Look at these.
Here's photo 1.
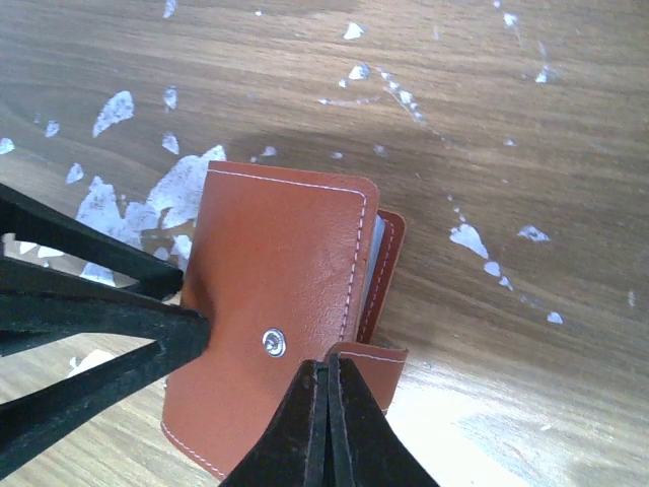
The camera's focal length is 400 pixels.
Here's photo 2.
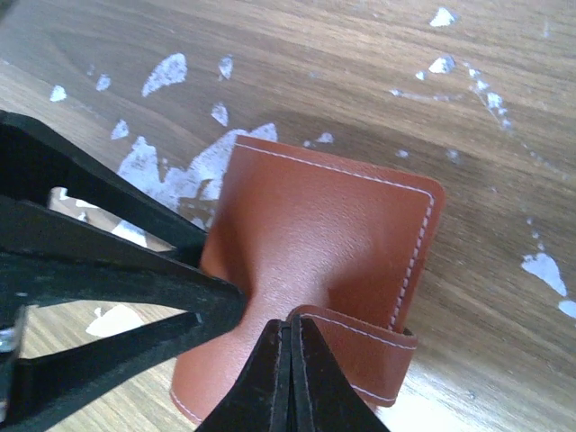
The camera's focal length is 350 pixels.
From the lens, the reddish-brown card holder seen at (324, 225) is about 0.106 m away.
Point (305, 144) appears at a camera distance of 0.130 m.
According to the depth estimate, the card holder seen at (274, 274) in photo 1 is 0.119 m from the camera.
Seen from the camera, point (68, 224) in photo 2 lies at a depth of 0.079 m.
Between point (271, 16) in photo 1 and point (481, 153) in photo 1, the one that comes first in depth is point (481, 153) in photo 1.
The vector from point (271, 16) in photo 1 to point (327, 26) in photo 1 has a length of 0.024 m.
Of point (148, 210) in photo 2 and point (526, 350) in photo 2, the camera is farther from point (148, 210) in photo 2.
